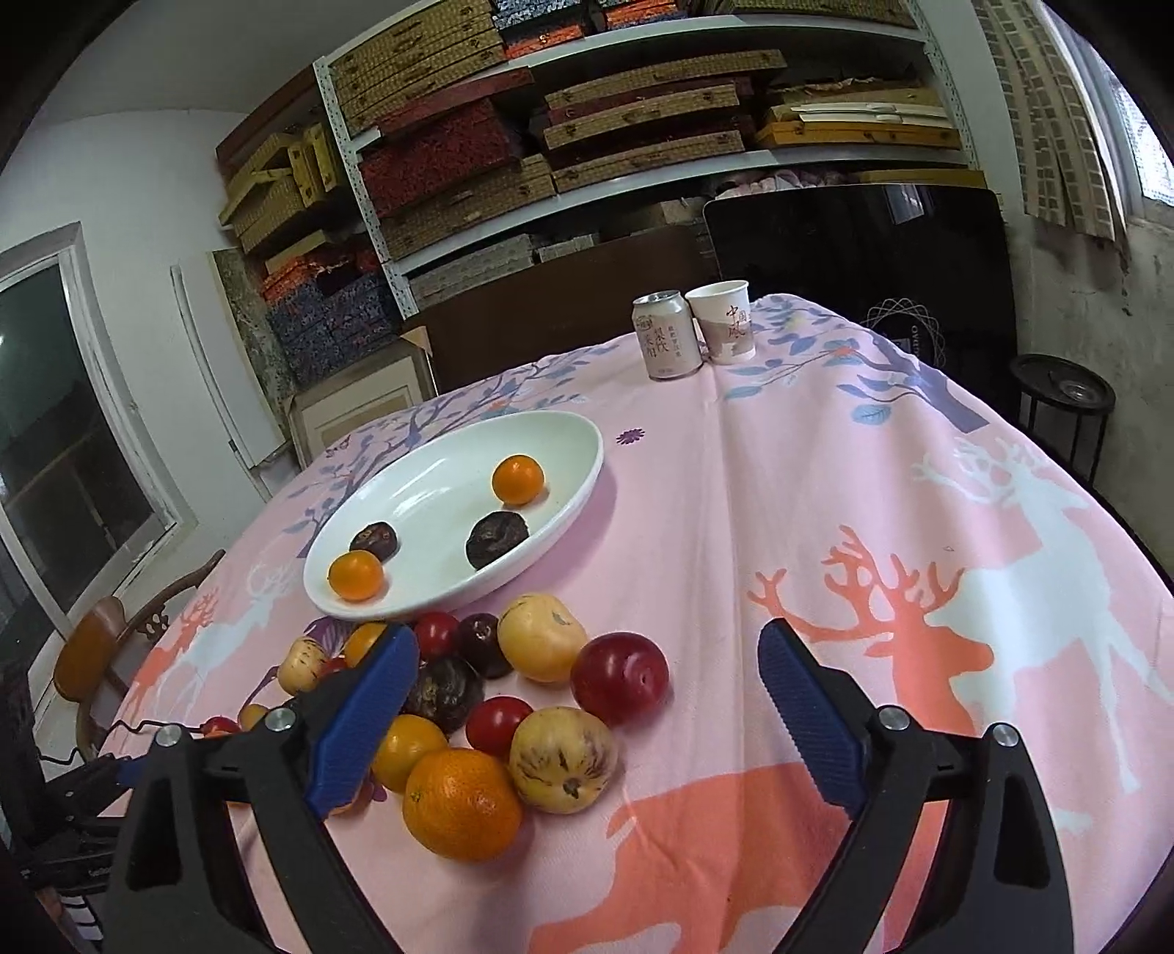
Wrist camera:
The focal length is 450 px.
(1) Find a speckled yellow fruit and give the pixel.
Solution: 562,760
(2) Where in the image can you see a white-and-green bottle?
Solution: not in view
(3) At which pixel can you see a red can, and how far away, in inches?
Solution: not in the image
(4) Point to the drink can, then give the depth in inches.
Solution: 665,335, 18 in
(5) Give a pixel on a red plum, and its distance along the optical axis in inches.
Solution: 621,679, 6 in
